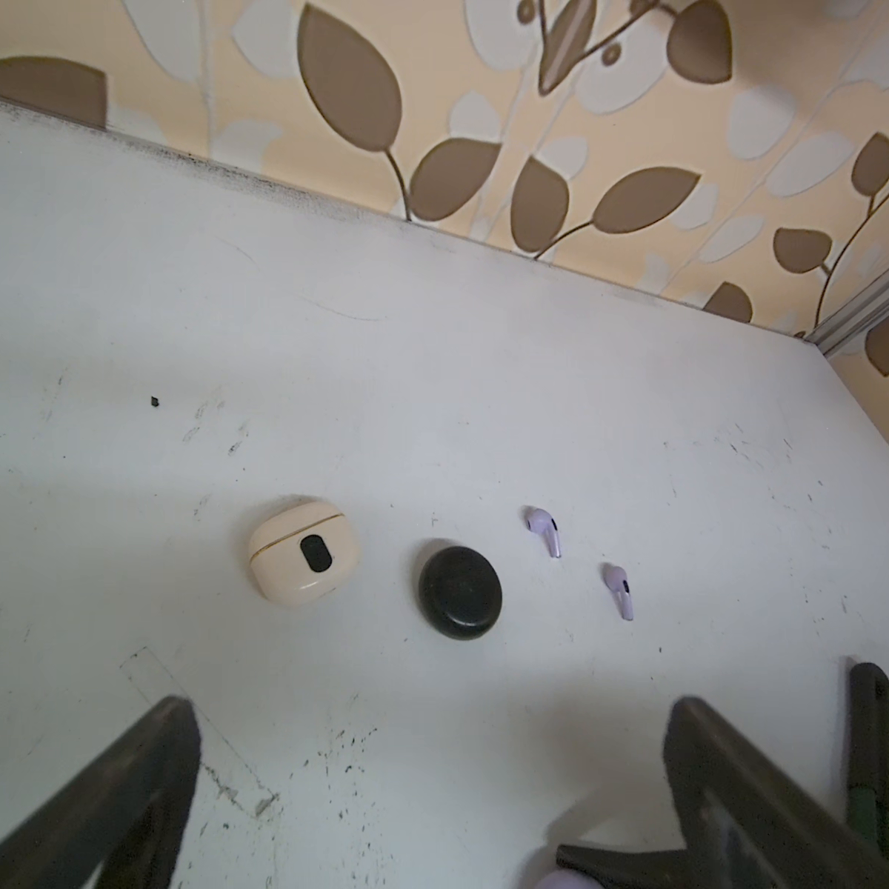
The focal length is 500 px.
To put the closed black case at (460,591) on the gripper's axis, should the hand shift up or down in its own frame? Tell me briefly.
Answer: You'd move down.
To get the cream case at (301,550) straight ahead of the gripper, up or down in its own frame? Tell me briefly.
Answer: The gripper should go down.
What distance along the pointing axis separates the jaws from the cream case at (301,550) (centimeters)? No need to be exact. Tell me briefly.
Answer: Close to 14 centimeters.
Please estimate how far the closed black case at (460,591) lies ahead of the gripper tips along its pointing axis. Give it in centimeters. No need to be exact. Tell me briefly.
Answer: Around 15 centimeters to go.
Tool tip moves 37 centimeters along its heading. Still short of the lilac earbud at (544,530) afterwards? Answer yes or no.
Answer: no
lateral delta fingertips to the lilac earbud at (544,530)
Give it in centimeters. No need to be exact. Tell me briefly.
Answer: My estimate is 8 centimeters right.
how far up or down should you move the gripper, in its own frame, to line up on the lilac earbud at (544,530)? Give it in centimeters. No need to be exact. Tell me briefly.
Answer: You'd move 11 centimeters down.
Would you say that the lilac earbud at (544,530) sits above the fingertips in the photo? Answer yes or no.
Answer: Yes.
